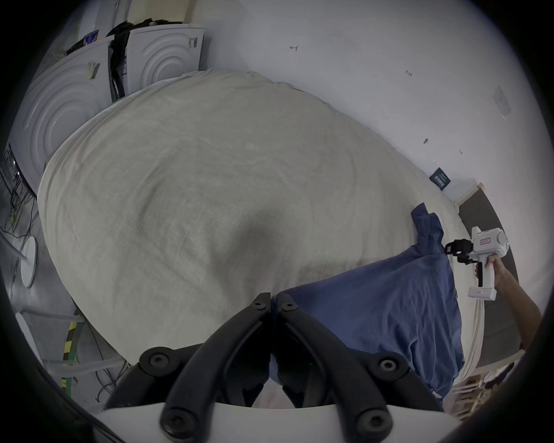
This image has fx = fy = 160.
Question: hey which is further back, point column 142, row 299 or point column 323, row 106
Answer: point column 323, row 106

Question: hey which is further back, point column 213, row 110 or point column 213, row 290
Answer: point column 213, row 110

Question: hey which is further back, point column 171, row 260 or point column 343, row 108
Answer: point column 343, row 108

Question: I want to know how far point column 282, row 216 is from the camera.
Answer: about 0.238 m

